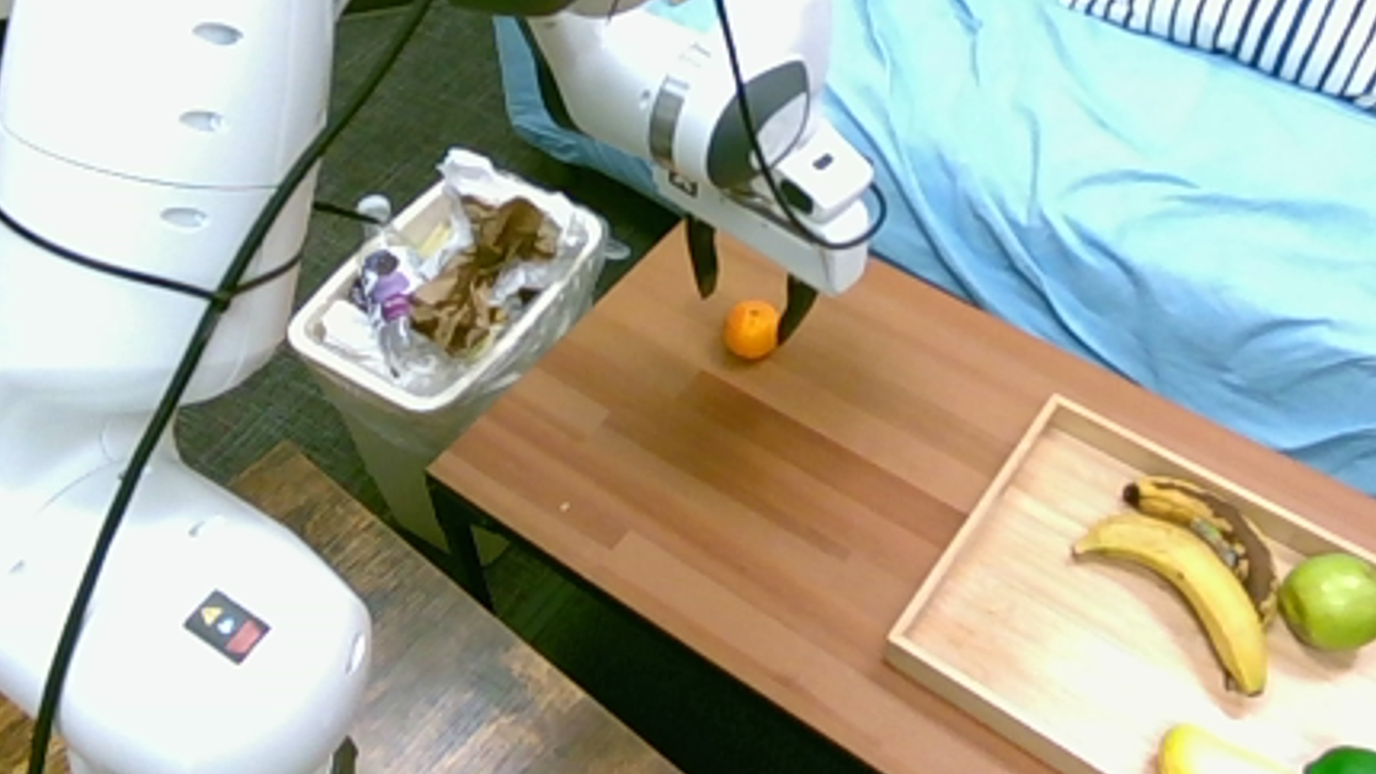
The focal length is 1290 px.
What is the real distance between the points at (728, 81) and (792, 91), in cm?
4.8
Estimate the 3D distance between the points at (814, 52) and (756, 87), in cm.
8.2
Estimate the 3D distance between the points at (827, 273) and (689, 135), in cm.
20.9
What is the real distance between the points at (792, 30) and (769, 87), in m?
0.053
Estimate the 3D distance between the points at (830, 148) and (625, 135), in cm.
18.2
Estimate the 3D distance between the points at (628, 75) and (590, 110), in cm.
3.9
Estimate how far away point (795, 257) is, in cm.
103.0
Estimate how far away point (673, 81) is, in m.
0.861
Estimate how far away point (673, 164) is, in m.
0.883
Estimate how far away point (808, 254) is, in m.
1.018
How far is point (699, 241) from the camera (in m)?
1.118
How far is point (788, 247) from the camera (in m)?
1.030
